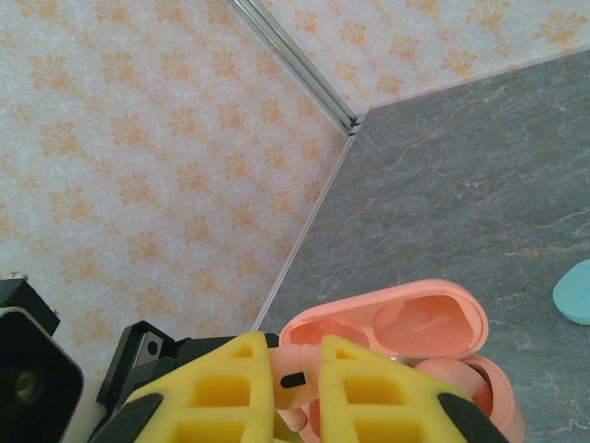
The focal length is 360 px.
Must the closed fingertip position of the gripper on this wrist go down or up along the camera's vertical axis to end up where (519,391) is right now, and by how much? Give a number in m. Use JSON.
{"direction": "down", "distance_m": 0.120}

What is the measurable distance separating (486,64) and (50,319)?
2.171ft

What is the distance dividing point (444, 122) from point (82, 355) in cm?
67.8

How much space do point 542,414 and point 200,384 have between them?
1.145 feet

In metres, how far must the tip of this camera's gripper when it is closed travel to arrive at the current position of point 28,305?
0.083

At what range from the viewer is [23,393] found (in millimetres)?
90

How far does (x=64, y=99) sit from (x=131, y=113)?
92mm

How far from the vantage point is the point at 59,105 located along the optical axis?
0.517 meters

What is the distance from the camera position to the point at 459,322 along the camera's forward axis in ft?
0.306

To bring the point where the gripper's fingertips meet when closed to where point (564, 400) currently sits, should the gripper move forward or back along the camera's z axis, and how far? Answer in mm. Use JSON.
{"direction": "forward", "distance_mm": 203}

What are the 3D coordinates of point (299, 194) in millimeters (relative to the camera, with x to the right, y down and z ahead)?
(1, -53, 786)

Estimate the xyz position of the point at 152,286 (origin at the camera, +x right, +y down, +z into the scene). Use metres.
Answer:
(-0.245, 0.114, 0.603)

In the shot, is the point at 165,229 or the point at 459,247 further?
the point at 165,229

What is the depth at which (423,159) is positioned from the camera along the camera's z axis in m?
0.577

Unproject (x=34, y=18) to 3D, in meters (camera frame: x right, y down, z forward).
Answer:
(-0.367, -0.277, 0.498)

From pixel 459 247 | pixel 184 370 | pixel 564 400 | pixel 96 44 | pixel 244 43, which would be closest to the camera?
pixel 184 370

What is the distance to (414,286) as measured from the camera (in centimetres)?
9.6

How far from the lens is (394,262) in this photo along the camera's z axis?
1.644 feet

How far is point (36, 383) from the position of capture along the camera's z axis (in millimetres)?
91

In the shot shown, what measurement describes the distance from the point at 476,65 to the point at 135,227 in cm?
61.7

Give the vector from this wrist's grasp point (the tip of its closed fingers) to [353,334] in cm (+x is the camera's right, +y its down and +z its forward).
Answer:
(1.6, -0.2, 1.1)

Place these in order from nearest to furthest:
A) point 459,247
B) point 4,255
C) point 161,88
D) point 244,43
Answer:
point 459,247, point 4,255, point 161,88, point 244,43

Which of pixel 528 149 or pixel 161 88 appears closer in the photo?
pixel 528 149

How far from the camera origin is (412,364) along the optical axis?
97 millimetres

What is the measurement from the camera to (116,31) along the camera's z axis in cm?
56.0

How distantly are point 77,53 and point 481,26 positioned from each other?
600 millimetres
